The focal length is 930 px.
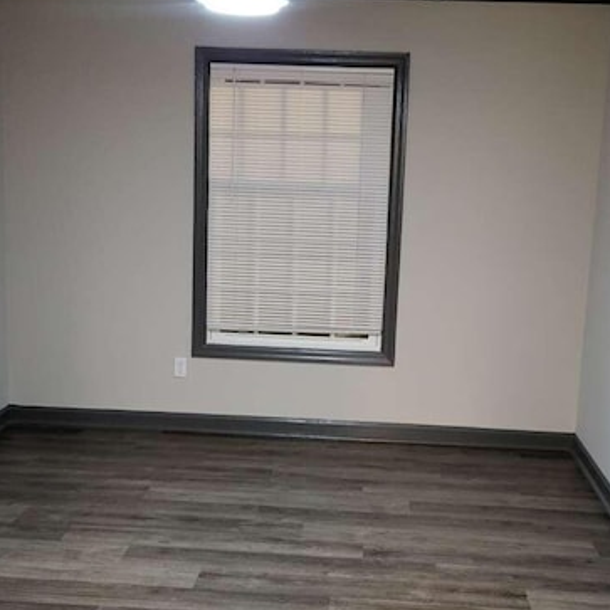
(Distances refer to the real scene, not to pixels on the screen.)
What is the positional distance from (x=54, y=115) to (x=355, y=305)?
1.95 meters

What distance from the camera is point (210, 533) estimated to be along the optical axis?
388 centimetres

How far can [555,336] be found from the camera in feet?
16.9

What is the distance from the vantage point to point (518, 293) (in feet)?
16.8

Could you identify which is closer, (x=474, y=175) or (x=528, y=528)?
(x=528, y=528)

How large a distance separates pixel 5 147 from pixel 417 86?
2269mm

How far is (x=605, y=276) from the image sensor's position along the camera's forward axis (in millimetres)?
4729

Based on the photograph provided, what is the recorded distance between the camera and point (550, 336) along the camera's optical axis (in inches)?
203

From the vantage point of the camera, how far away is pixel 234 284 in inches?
207

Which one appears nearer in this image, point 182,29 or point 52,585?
point 52,585

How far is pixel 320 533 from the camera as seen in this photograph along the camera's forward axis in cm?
393

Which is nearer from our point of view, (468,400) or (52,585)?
(52,585)

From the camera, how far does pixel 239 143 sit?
5.15m

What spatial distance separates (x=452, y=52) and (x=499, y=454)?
2.18 m

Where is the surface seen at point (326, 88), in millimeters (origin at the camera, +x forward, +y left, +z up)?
(5098, -118, 1164)

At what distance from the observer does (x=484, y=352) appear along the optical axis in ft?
17.0

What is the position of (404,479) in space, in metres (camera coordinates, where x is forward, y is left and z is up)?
(4.67, -0.50, -0.88)

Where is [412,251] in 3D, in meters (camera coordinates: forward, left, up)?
(5.13, -0.59, 0.29)

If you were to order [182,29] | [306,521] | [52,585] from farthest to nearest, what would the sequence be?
[182,29], [306,521], [52,585]

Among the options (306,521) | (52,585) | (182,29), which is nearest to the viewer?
(52,585)

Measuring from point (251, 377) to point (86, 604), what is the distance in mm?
2240

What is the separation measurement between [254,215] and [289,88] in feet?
2.33

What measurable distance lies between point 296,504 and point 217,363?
4.24 feet
